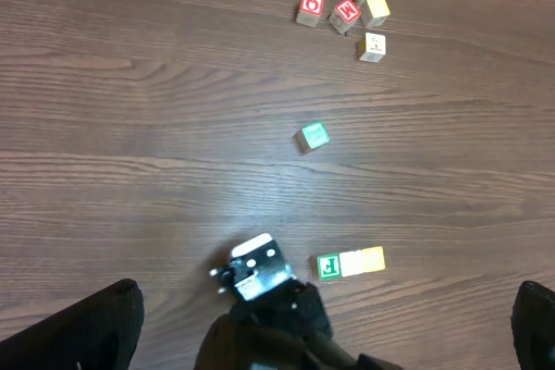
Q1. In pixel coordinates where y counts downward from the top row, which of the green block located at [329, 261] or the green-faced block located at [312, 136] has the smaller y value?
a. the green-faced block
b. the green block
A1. a

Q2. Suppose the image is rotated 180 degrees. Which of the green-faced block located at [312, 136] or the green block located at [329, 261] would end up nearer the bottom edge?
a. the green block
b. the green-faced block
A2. b

